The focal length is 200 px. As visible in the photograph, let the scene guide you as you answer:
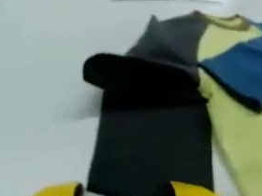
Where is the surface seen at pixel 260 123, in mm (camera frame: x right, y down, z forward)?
(125, 24, 161)

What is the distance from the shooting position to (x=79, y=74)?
0.647 feet

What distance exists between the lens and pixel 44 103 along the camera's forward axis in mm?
166

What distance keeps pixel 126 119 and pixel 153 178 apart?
53 mm

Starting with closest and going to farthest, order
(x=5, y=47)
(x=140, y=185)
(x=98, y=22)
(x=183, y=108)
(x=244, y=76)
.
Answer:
1. (x=140, y=185)
2. (x=183, y=108)
3. (x=244, y=76)
4. (x=5, y=47)
5. (x=98, y=22)

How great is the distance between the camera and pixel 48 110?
0.530 ft

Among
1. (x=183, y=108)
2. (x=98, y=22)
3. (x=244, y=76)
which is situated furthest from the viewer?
(x=98, y=22)

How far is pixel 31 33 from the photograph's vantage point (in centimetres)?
26.2

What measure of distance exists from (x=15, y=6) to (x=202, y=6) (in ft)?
1.374

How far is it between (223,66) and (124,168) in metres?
0.165

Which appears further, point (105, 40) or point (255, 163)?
point (105, 40)

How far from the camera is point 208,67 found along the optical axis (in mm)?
208

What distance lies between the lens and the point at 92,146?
0.140 meters

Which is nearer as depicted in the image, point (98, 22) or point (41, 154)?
point (41, 154)

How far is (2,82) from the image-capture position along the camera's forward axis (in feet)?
0.604

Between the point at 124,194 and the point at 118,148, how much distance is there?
0.116 feet

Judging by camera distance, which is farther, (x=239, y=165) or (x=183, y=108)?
(x=183, y=108)

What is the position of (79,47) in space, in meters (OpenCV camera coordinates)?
(-0.062, -0.061, 0.233)

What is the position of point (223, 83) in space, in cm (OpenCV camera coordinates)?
(9.8, -1.6, 19.5)

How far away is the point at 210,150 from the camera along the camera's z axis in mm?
141

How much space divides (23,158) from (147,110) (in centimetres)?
10.6

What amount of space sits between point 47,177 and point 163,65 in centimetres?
12.1

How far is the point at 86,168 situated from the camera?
0.128 m
